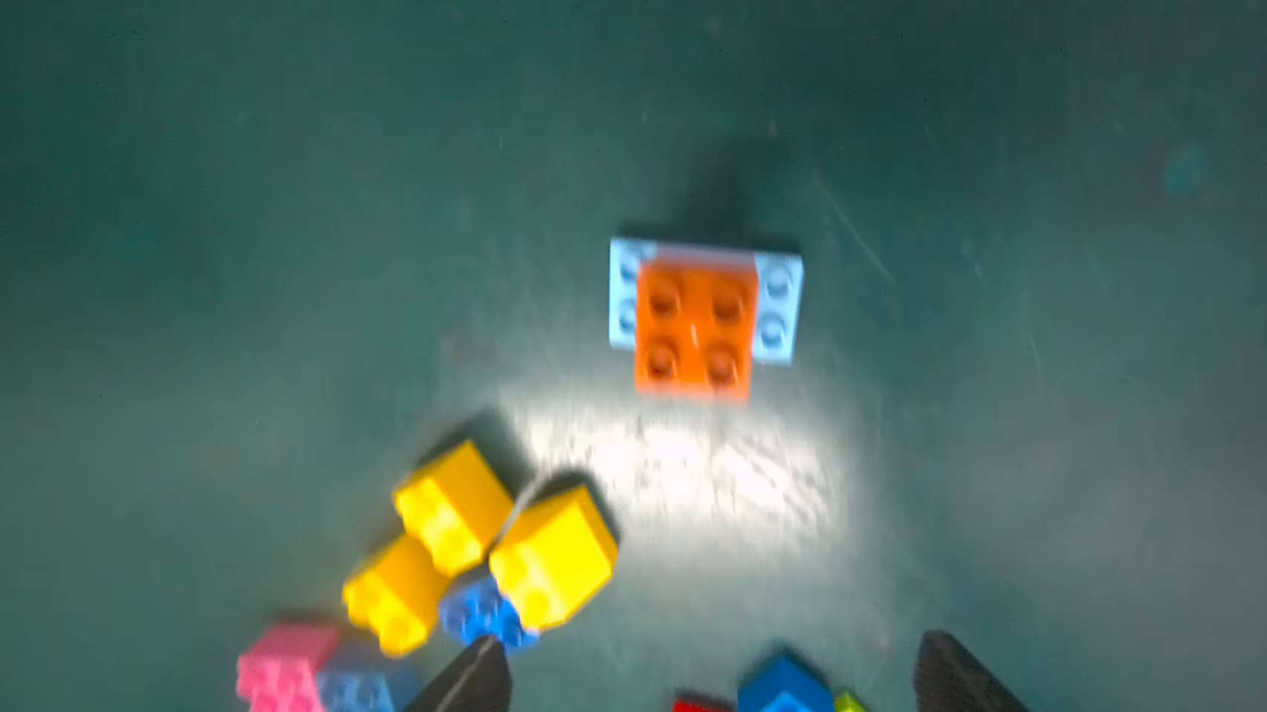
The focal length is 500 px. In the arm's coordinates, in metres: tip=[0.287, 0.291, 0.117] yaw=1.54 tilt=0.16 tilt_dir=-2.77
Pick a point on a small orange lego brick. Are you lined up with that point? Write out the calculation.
Small orange lego brick: at (697, 300)
Going straight down, the gripper lands at: (715, 432)
Error right in the picture ~ -0.005 m
Error up in the picture ~ 0.055 m
Picture right, in the arm's axes = (cos(yaw), sin(yaw)) = (cos(1.54), sin(1.54)) = (0.031, 1.000)
Picture up, in the arm's axes = (-sin(yaw), cos(yaw)) = (-1.000, 0.031)
Move = error right * picture right + error up * picture up = -0.005 * (0.031, 1.000) + 0.055 * (-1.000, 0.031) = (-0.055, -0.003) m
Target = tip + move = (0.287, 0.291) + (-0.055, -0.003) = (0.232, 0.288) m
Length of the move = sqrt((-0.055)**2 + (-0.003)**2) = 0.055 m
Lined up (within 0.02 m)? 0.055 >= 0.02, so no
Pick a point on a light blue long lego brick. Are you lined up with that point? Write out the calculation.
Light blue long lego brick: at (781, 269)
Going straight down, the gripper lands at: (715, 432)
Error right in the picture ~ 0.021 m
Error up in the picture ~ 0.060 m
Picture right, in the arm's axes = (cos(yaw), sin(yaw)) = (cos(1.54), sin(1.54)) = (0.031, 1.000)
Picture up, in the arm's axes = (-sin(yaw), cos(yaw)) = (-1.000, 0.031)
Move = error right * picture right + error up * picture up = 0.021 * (0.031, 1.000) + 0.060 * (-1.000, 0.031) = (-0.059, 0.023) m
Target = tip + move = (0.287, 0.291) + (-0.059, 0.023) = (0.228, 0.314) m
Length of the move = sqrt((-0.059)**2 + 0.023**2) = 0.063 m
Lined up (within 0.02 m)? 0.063 >= 0.02, so no
